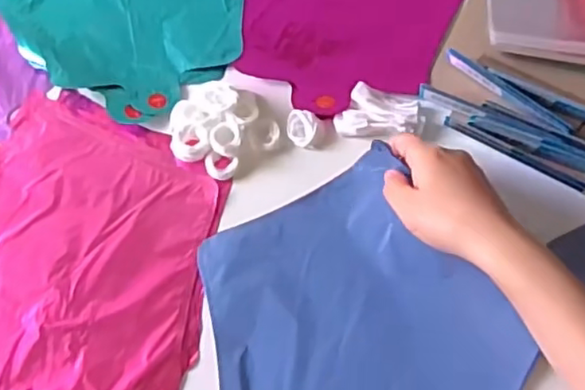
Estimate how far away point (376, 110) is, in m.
0.496
